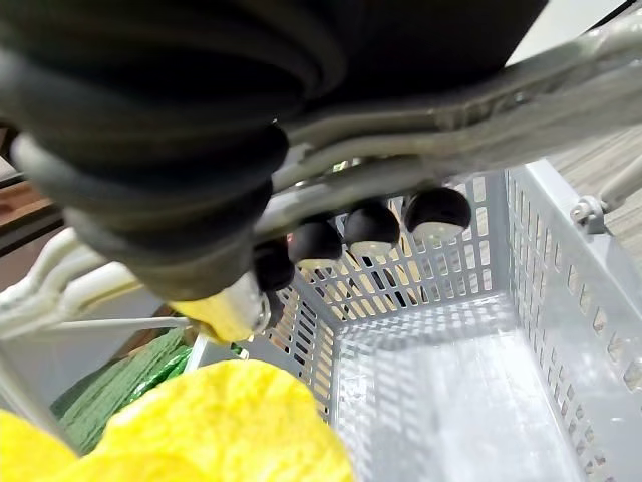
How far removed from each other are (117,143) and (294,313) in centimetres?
30.6

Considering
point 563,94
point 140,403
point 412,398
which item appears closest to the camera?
point 563,94

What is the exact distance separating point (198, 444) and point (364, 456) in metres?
0.284

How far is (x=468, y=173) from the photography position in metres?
0.082

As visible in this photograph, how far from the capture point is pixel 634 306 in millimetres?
119

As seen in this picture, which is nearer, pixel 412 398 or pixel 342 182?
pixel 342 182

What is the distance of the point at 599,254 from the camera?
0.137 meters

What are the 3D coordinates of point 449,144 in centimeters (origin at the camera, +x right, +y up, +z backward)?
(3.4, 2.7, -7.5)

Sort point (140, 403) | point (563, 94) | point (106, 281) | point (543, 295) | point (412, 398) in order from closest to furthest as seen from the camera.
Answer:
1. point (563, 94)
2. point (140, 403)
3. point (106, 281)
4. point (543, 295)
5. point (412, 398)

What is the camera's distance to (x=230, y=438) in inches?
3.58

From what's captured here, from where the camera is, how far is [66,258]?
143 millimetres

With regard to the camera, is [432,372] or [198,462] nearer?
[198,462]

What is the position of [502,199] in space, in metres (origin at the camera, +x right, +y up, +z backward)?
(0.167, 0.047, -0.268)

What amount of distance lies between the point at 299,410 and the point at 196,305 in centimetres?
5.5

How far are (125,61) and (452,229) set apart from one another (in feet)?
0.294

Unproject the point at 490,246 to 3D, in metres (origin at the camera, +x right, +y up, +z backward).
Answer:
(0.179, 0.007, -0.307)

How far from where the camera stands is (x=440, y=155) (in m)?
0.079

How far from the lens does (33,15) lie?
1.45 inches

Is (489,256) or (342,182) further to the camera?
(489,256)

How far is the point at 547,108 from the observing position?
2.61 inches

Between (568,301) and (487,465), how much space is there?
0.175m

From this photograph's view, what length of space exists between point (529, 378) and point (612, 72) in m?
0.307

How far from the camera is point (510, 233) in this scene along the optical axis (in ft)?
0.921
